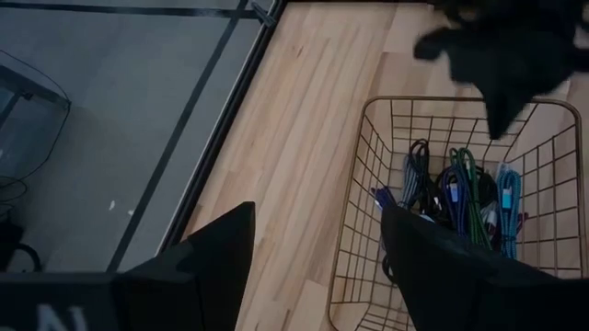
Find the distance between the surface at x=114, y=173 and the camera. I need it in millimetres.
1876
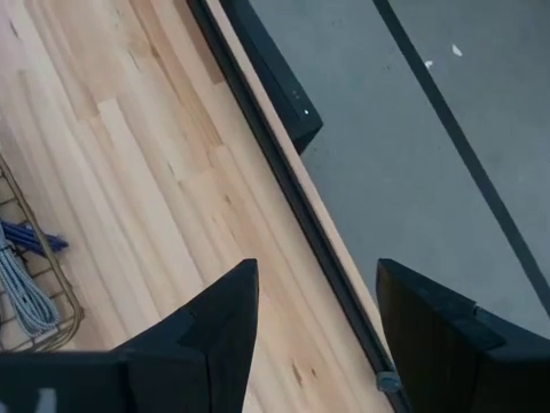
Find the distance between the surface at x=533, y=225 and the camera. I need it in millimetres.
1506
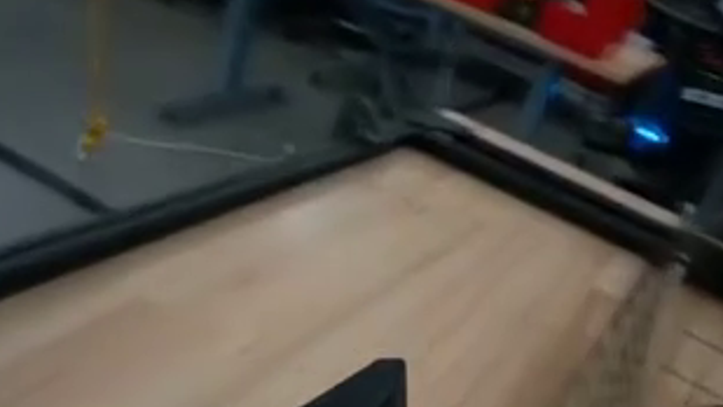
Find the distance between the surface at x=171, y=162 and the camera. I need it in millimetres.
2616
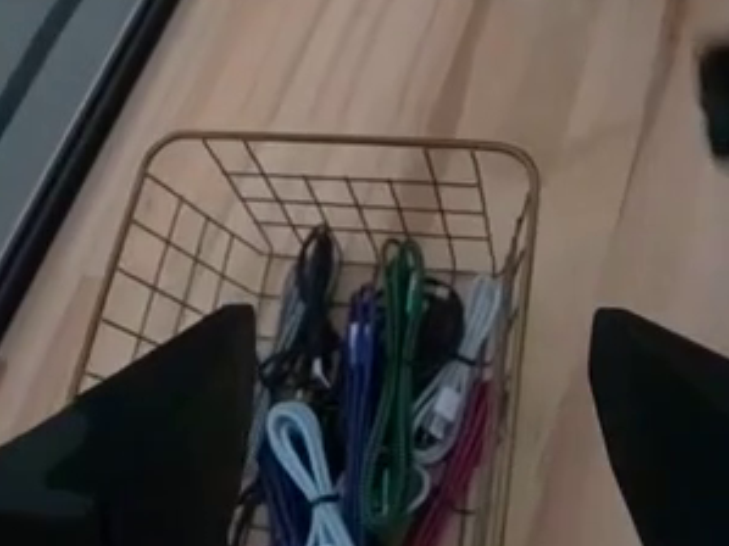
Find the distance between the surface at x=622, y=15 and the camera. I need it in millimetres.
541
